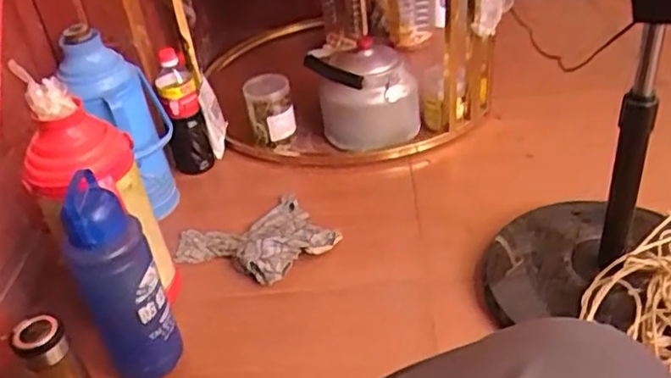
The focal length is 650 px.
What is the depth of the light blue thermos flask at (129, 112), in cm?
115.6
